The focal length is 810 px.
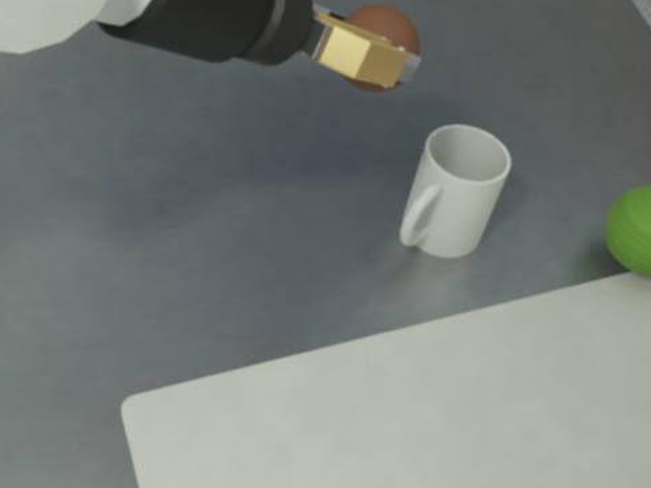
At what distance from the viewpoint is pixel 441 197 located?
64.3 cm

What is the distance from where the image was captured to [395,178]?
746 millimetres

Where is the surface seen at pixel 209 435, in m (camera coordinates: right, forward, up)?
(-0.078, 0.552, -0.130)

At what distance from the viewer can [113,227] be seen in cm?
66.0

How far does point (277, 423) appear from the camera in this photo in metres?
0.565

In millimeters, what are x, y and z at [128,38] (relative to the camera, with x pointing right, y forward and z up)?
(-94, 380, 98)

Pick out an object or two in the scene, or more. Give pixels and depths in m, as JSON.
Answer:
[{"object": "mug", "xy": [450, 195], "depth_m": 0.637}]

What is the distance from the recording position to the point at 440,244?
679 mm

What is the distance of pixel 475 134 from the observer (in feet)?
2.201

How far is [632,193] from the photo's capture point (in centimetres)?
68.5

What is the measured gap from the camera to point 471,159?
690 mm
